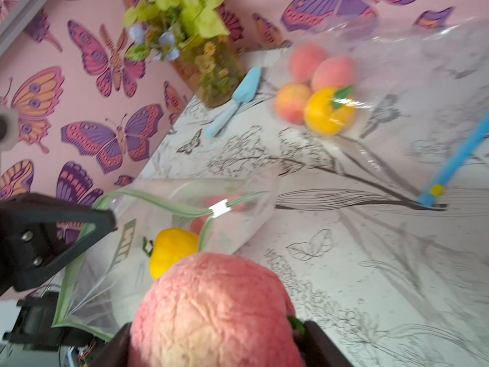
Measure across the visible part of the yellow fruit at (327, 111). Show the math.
Physical size ≈ 6.8 cm
Endpoints: (313, 94), (342, 130)
Apparent size = √((342 - 313)² + (130 - 94)²) = 46 px
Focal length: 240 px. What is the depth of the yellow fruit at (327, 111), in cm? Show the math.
Distance = focal length × physical size / apparent size = 240 × 6.8 / 46 = 35.5 cm
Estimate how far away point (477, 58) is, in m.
0.338
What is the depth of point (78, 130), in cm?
66.0
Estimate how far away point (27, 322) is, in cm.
40.1
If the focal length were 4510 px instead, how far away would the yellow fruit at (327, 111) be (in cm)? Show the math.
Distance = focal length × physical size / apparent size = 4510 × 6.8 / 46 = 666.7 cm
